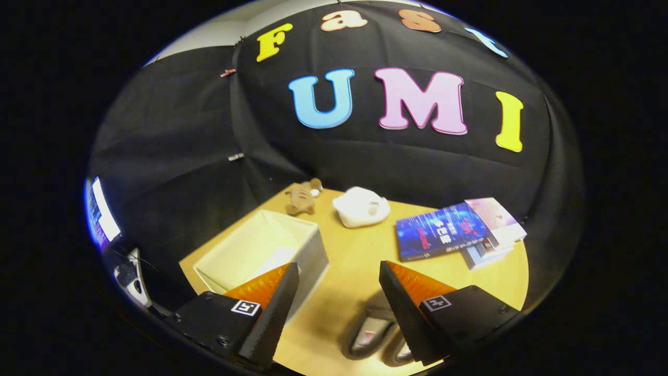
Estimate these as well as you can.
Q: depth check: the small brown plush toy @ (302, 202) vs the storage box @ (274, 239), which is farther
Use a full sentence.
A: Between the small brown plush toy @ (302, 202) and the storage box @ (274, 239), the greater distance from the camera belongs to the small brown plush toy.
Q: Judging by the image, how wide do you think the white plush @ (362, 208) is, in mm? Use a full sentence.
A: In reality, the white plush @ (362, 208) is 151 millimeters wide.
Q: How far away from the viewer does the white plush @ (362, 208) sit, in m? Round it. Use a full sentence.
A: The white plush @ (362, 208) appears at a camera distance of 0.54 meters.
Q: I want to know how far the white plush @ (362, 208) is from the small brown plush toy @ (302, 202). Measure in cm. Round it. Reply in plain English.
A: Straight-line distance, the white plush @ (362, 208) to the small brown plush toy @ (302, 202): 27 centimeters.
